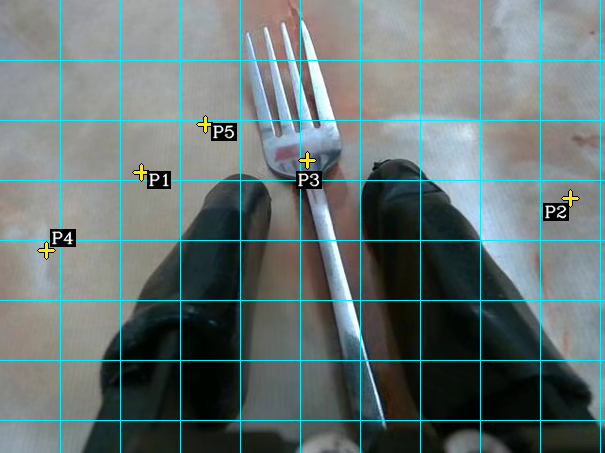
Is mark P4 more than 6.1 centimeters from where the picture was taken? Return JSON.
{"answer": true}
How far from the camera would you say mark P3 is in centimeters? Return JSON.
{"answer_cm": 11.1}
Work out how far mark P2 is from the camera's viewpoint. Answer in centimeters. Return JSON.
{"answer_cm": 9.8}
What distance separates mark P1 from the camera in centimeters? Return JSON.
{"answer_cm": 12.0}
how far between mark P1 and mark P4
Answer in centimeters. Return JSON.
{"answer_cm": 3.5}
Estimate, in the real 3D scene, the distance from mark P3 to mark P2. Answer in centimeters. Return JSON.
{"answer_cm": 7.0}
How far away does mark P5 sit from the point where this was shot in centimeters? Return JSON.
{"answer_cm": 12.7}
